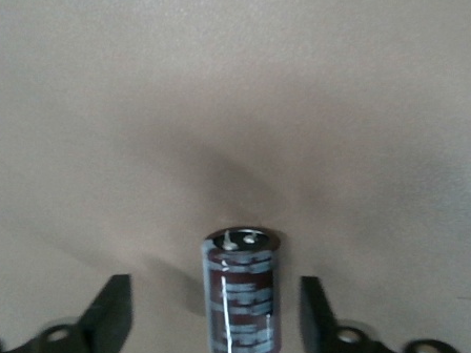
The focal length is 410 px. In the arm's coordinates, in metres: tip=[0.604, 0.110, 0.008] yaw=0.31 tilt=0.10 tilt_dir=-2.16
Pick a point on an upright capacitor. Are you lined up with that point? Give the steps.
Upright capacitor: at (243, 295)
Where the gripper would land: (214, 307)
Error right in the image ~ 0.012 m
Error up in the image ~ 0.013 m
Image right, in the arm's axes = (cos(yaw), sin(yaw)) = (cos(0.31), sin(0.31)) = (0.952, 0.305)
Image up, in the arm's axes = (-sin(yaw), cos(yaw)) = (-0.305, 0.952)
Move = error right * image right + error up * image up = 0.012 * (0.952, 0.305) + 0.013 * (-0.305, 0.952) = (0.007, 0.016) m
Target = tip + move = (0.604, 0.110) + (0.007, 0.016) = (0.611, 0.126) m
Length of the move = sqrt(0.007**2 + 0.016**2) = 0.017 m
Lined up (within 0.02 m)? 0.017 < 0.02, so yes
